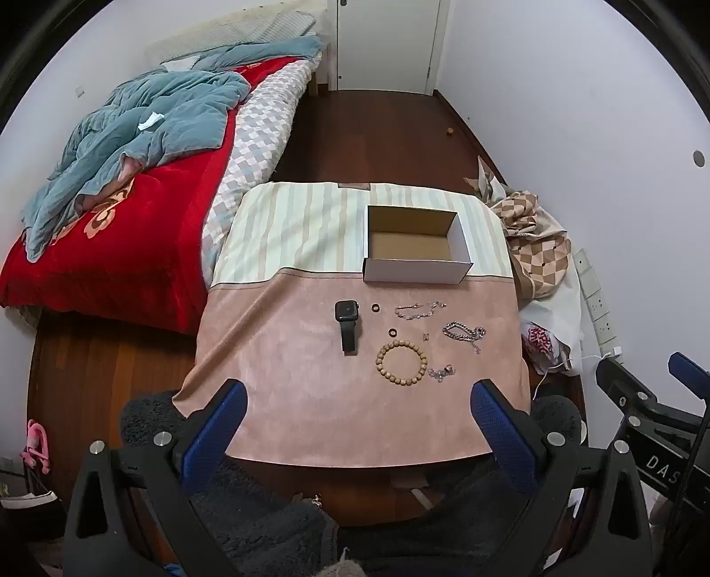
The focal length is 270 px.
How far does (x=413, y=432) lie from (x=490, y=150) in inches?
63.32

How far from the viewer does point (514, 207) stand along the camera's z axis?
78.8 cm

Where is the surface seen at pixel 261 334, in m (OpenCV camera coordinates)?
(-0.156, 0.055, 0.424)

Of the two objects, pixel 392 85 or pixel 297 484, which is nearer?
pixel 297 484

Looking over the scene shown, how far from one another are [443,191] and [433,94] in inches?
84.88

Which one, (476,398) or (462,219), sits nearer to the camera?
(476,398)

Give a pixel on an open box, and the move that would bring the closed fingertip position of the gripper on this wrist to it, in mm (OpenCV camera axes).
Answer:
(417, 248), offset (118, -136, 382)

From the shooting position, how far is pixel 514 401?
382 millimetres

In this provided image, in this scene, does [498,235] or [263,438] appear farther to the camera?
[498,235]

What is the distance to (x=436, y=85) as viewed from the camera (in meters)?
1.807

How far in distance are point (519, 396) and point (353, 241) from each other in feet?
1.375

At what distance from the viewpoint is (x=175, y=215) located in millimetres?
467

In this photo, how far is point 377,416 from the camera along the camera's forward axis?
14.80 inches

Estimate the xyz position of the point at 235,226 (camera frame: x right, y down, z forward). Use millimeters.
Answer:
(-257, -159, 520)

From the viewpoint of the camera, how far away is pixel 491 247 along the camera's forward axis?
0.525m

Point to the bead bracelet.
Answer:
(402,365)

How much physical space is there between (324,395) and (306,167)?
1.262 meters

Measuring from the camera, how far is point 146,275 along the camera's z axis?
0.488 metres

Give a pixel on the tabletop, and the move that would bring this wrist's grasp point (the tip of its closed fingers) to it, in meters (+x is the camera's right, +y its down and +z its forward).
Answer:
(275,399), offset (-0.122, 0.114, 0.250)

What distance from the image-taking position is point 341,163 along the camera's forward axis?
1.318 metres
